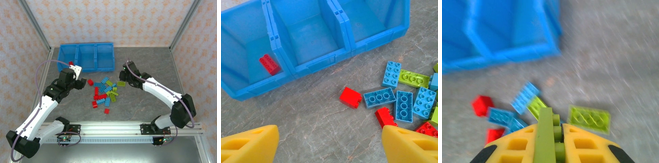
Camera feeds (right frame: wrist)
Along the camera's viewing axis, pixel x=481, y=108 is 29.8cm out.
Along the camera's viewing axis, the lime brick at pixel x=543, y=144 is 6.4cm out.
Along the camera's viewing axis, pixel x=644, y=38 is 23.5cm out.
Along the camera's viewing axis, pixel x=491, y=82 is 34.7cm out.
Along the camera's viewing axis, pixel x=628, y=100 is 22.3cm out.
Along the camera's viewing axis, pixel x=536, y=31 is 32.6cm out.
